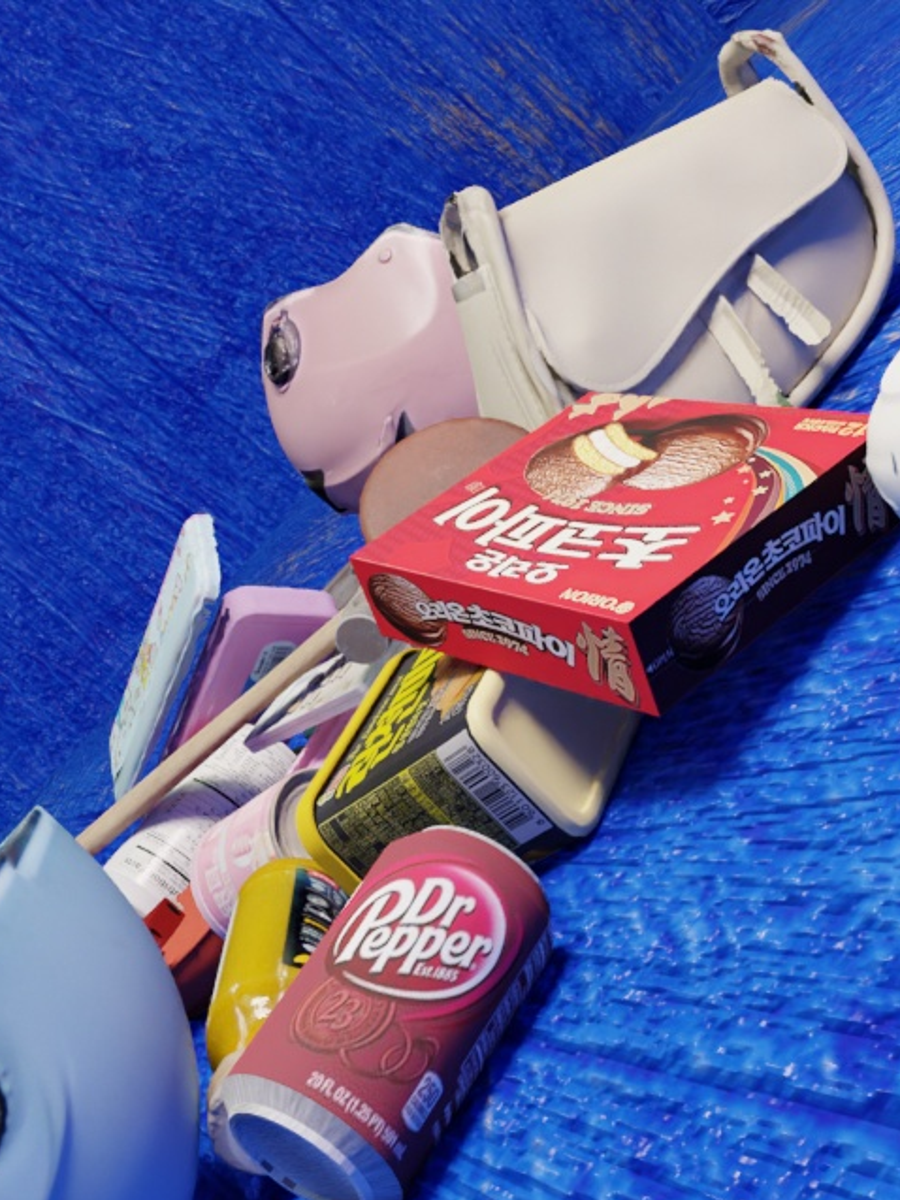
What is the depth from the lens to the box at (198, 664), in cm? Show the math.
Edges: (112, 791), (331, 596)
Actual size across the line of sight ≈ 18.2 cm
Size in pixels = √((331 - 112)² + (791 - 596)²) = 293 px
Focal length ≈ 1730 px
Depth = focal length · actual size / size in pixels = 1730 · 18.2 / 293 = 107.5 cm
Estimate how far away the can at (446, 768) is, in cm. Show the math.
Edges: (314, 773), (619, 773)
Actual size across the line of sight ≈ 11.9 cm
Size in pixels = 619 - 314 = 305 px
Depth = focal length · actual size / size in pixels = 1730 · 11.9 / 305 = 67.5 cm
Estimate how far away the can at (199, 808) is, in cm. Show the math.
Edges: (282, 743), (134, 909)
Actual size across the line of sight ≈ 12.9 cm
Size in pixels = √((282 - 134)² + (909 - 743)²) = 222 px
Depth = focal length · actual size / size in pixels = 1730 · 12.9 / 222 = 100.5 cm
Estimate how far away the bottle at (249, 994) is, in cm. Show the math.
Edges: (312, 864), (217, 1153)
Actual size across the line of sight ≈ 11.7 cm
Size in pixels = √((312 - 217)² + (1153 - 864)²) = 304 px
Depth = focal length · actual size / size in pixels = 1730 · 11.7 / 304 = 66.6 cm
